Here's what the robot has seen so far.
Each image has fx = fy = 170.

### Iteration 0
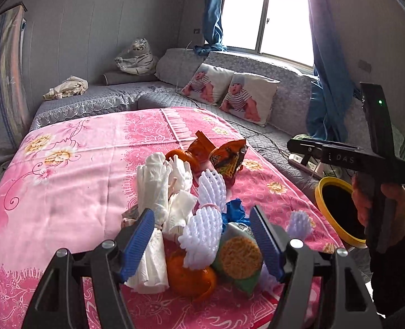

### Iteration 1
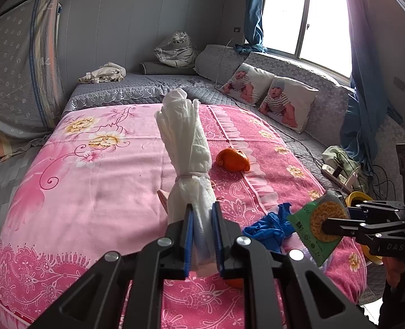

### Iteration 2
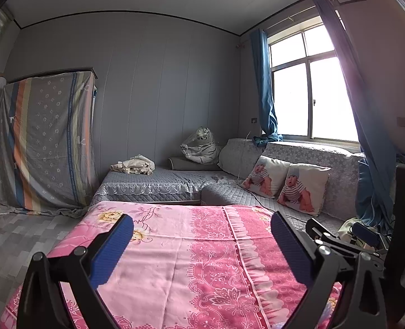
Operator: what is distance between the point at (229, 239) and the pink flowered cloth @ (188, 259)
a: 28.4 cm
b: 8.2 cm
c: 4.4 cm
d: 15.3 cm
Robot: d: 15.3 cm
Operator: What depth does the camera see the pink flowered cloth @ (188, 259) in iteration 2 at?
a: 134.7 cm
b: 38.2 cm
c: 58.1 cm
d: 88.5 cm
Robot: b: 38.2 cm
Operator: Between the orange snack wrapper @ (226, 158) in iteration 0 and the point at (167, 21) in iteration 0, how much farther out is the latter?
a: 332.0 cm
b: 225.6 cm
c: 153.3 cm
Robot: c: 153.3 cm
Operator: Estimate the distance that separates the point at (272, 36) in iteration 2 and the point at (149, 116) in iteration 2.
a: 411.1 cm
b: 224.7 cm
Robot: b: 224.7 cm
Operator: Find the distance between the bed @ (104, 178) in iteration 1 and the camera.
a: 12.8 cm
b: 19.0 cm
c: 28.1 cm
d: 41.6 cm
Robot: c: 28.1 cm
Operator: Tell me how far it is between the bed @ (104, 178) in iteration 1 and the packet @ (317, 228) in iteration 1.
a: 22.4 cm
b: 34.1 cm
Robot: b: 34.1 cm
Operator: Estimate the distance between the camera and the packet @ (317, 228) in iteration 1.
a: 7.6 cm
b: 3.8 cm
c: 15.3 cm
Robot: c: 15.3 cm
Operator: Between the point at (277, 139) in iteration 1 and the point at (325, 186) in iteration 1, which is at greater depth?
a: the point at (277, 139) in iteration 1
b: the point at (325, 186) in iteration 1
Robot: b: the point at (325, 186) in iteration 1
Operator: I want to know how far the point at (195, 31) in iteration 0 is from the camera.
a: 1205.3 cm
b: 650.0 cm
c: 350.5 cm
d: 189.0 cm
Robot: d: 189.0 cm
